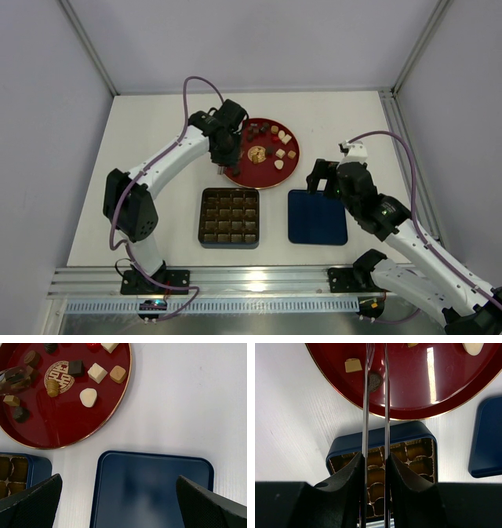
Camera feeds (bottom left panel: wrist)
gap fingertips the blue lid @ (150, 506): 17.5 cm.
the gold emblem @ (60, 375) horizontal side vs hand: Left.
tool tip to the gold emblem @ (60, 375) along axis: 28.4 cm.
